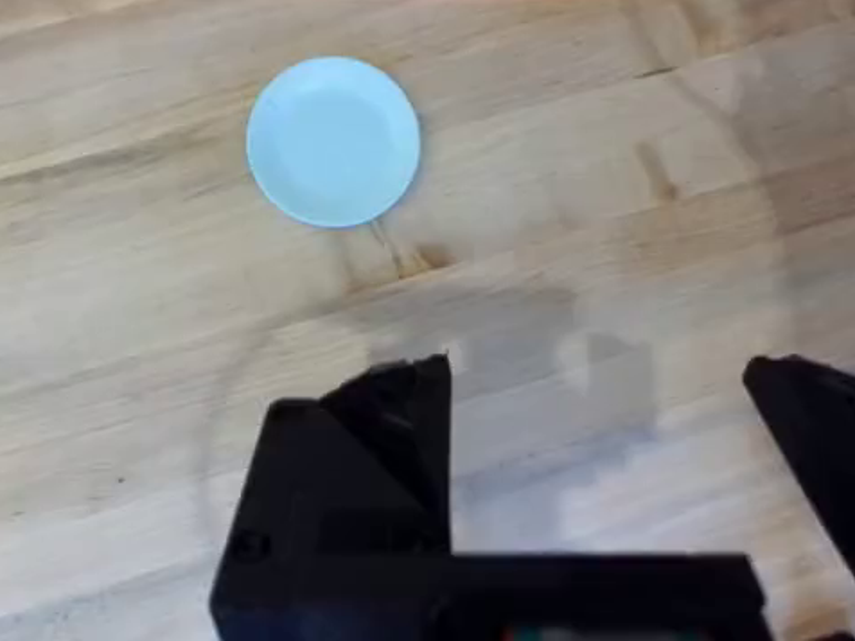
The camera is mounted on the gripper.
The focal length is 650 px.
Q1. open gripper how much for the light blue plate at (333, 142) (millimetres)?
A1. 114

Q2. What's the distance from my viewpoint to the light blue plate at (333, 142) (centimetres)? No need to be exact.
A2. 44

